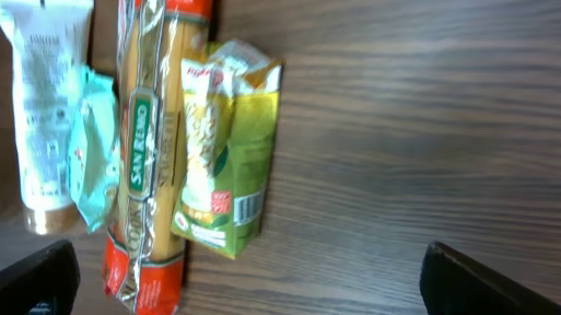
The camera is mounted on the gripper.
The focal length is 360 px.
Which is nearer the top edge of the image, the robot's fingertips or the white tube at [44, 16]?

The white tube at [44, 16] is nearer the top of the image than the robot's fingertips.

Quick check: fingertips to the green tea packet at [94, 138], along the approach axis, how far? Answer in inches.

6.8 inches forward.

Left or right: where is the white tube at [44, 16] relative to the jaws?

It's left for the white tube at [44, 16].

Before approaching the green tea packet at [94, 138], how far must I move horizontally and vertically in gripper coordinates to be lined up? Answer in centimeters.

Go 11.9 centimeters left and 4.7 centimeters down.

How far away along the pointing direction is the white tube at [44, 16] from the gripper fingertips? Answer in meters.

0.223 meters from the fingertips.

